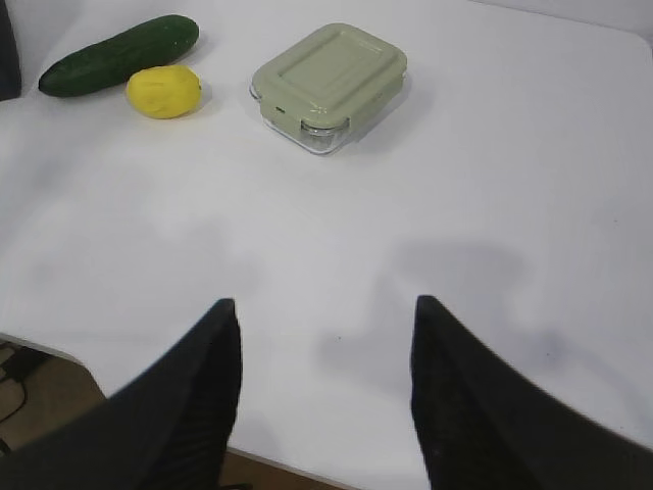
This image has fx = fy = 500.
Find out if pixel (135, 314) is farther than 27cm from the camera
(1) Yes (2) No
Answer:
(1)
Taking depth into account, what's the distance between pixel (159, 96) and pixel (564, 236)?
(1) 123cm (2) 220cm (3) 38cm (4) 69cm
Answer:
(3)
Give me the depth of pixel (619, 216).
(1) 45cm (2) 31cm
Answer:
(1)
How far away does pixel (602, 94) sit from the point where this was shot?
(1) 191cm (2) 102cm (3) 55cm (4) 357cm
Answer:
(3)
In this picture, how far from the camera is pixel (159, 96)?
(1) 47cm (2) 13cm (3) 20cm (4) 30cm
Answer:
(1)
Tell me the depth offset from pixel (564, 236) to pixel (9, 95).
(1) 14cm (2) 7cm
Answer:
(2)
